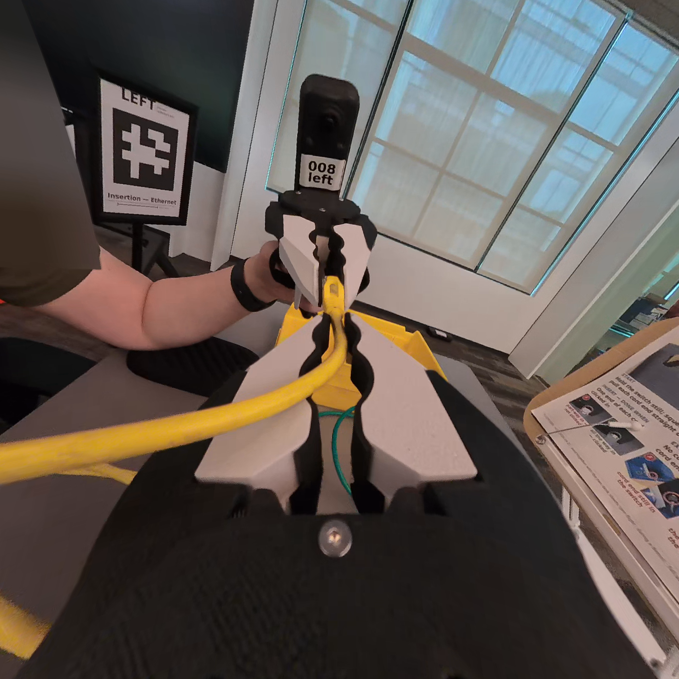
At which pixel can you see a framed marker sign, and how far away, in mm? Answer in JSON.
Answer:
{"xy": [143, 154], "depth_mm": 691}

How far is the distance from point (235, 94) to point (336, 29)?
1.777 m

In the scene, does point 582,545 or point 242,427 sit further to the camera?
point 582,545

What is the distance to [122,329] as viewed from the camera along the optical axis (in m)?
0.380

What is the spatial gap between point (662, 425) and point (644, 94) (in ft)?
11.981

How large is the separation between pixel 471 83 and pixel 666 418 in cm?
303.9

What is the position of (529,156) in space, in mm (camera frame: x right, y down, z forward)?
(1702, -1635, 2546)

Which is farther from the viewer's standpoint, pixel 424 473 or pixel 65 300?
pixel 65 300

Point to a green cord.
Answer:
(335,442)

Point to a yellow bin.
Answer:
(415, 349)

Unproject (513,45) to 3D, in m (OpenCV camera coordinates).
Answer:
(1.343, -2.269, 2.201)

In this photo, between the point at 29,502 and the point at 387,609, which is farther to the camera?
the point at 29,502

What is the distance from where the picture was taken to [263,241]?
109.74 inches

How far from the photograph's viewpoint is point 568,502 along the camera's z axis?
0.380 meters

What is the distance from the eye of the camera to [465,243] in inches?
113.98

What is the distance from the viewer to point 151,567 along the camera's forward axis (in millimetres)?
49

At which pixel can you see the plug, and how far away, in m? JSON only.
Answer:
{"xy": [333, 292], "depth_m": 0.159}

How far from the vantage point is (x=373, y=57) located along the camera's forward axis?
87.94 inches

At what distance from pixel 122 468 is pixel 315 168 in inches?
13.69

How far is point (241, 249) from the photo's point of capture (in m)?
2.826

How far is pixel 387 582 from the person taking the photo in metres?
0.045
